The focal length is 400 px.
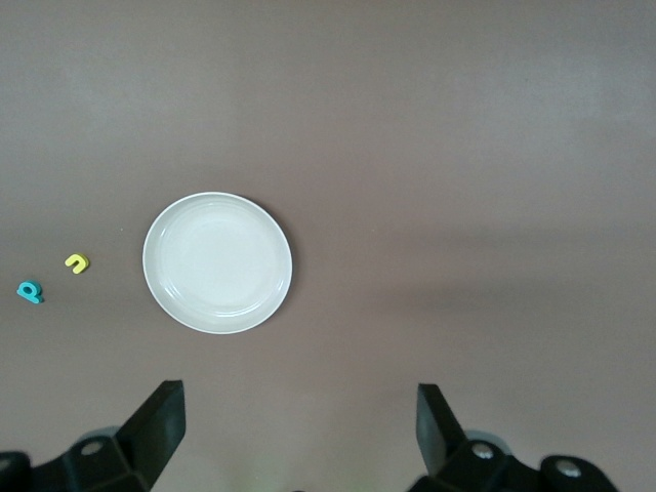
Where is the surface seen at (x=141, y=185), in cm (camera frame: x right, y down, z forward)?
(-25.2, -8.4, 52.7)

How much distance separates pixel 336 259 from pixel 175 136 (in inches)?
10.58

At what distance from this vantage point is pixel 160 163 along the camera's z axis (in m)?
0.52

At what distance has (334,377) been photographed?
0.61 metres

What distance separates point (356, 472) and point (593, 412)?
397 mm

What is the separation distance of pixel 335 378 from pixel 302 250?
20.8 cm

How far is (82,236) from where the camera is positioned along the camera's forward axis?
0.54 meters

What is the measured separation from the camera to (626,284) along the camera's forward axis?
0.58 m

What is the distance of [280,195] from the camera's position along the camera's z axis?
0.54 meters

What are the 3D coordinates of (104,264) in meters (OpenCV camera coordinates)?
(-0.317, 0.024, 0.552)

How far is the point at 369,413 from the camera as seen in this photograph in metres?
0.62

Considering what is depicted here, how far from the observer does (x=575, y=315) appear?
1.940ft

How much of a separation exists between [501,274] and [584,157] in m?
0.19

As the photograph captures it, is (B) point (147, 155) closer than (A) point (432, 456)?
No

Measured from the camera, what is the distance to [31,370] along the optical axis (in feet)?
1.93

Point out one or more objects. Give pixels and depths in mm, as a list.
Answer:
- beige plate [217, 262]: 551 mm

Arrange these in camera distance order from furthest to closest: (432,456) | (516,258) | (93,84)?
(516,258) > (93,84) > (432,456)

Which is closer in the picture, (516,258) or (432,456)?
(432,456)
